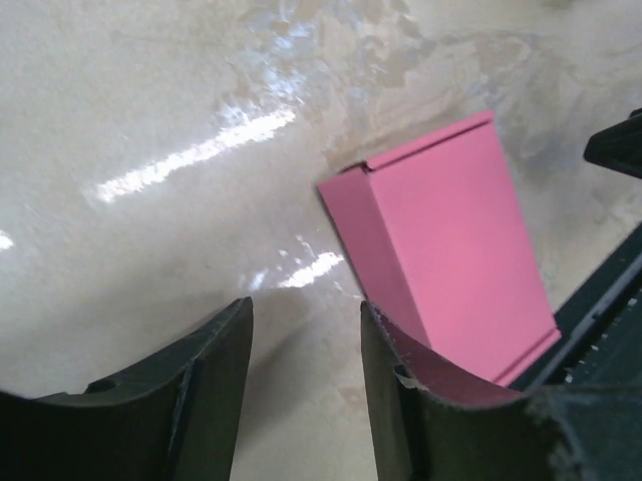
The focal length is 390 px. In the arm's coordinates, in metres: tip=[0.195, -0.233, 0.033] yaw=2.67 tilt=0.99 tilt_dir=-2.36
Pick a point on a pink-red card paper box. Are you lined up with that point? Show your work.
Pink-red card paper box: pixel (426, 214)
Going straight down, the gripper lands at: (284, 303)
Offset right in the picture: about 0.056 m
Offset up in the picture: about 0.040 m
Picture right, in the arm's axes = (cos(yaw), sin(yaw)) = (cos(2.67), sin(2.67)) = (-0.891, 0.454)
Picture up, in the arm's axes = (-sin(yaw), cos(yaw)) = (-0.454, -0.891)
Move = offset right * picture right + offset up * picture up = 0.056 * (-0.891, 0.454) + 0.040 * (-0.454, -0.891) = (-0.068, -0.010) m
Target = tip + move = (0.195, -0.233) + (-0.068, -0.010) = (0.127, -0.243) m
Distance to move = sqrt((-0.068)^2 + (-0.010)^2) = 0.069 m
Lined up (within 0.02 m)? 0.069 >= 0.02, so no
